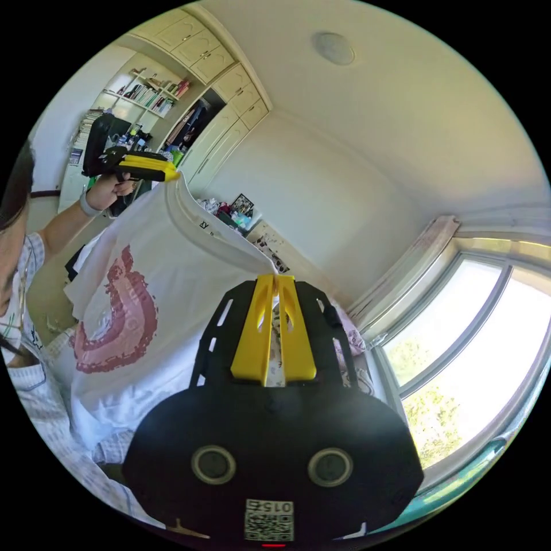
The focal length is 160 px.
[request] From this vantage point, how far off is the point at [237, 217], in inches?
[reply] 89.1in
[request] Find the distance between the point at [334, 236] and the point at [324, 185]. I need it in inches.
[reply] 28.3in
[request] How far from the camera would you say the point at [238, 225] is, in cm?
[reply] 224.3cm
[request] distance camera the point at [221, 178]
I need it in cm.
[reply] 234.8cm
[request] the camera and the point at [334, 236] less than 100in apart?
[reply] yes
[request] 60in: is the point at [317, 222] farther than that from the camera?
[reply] yes
